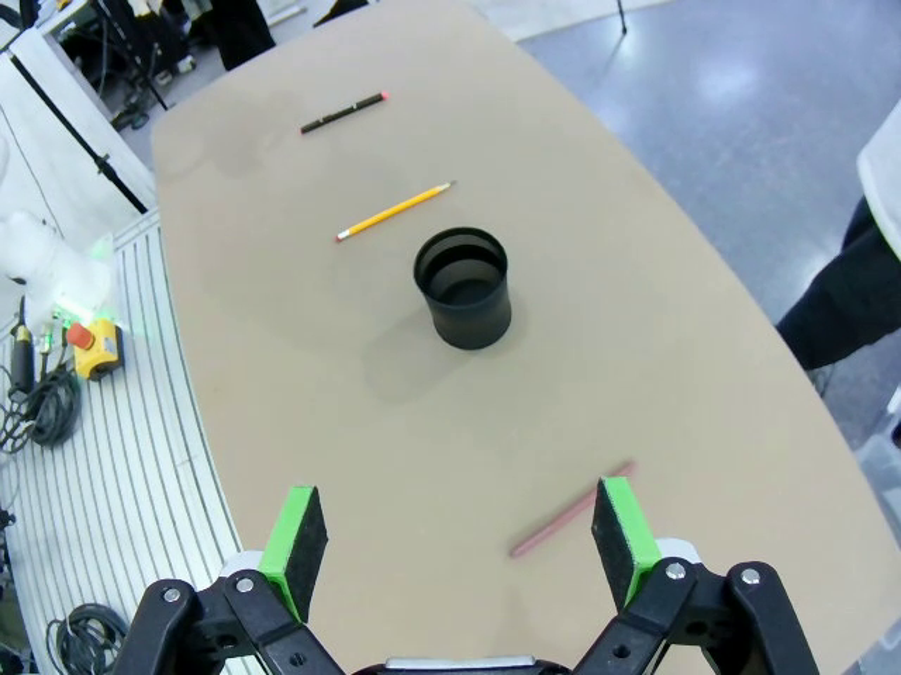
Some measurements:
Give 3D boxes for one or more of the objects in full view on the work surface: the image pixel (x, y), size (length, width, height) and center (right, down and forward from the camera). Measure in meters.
black cup: [461, 274], [0.091, 0.081, 0.095], [0.017, -0.042, 0.489] m

